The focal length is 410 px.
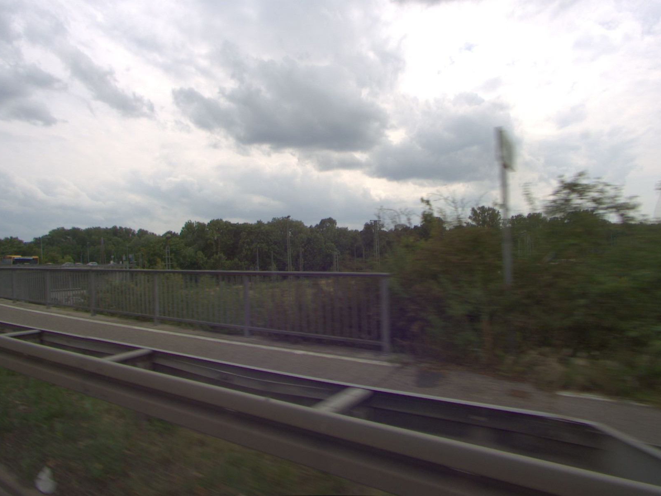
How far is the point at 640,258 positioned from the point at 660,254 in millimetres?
177

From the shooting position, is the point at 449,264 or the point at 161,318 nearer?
the point at 449,264

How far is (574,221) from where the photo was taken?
5137 mm

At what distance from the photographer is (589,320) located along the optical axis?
4264 millimetres

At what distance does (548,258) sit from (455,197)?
17.9 feet

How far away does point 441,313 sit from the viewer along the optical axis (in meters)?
5.08

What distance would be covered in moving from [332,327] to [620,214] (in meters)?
3.91

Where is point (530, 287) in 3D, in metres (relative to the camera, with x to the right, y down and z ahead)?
(2.28, 0.43, 4.62)

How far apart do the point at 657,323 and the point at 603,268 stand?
75 centimetres

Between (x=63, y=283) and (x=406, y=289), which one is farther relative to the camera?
(x=63, y=283)

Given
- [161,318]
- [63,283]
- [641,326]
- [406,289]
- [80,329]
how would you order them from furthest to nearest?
[63,283], [161,318], [80,329], [406,289], [641,326]

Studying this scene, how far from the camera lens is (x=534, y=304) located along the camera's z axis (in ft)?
14.8

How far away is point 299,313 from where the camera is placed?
596cm

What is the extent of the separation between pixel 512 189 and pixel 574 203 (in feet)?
3.40

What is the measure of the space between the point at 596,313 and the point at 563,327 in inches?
20.5

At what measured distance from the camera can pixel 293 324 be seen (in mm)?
7219

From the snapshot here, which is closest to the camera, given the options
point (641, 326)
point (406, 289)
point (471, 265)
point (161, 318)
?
point (641, 326)

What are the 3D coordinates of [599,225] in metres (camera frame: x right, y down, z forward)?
(3.15, -0.25, 4.78)

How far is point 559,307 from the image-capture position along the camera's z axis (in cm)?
437

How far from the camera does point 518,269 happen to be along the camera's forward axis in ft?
15.5

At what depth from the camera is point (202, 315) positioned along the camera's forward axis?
726cm

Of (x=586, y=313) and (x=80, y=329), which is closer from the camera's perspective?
(x=586, y=313)

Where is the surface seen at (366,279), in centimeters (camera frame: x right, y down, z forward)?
(45, 39, 511)
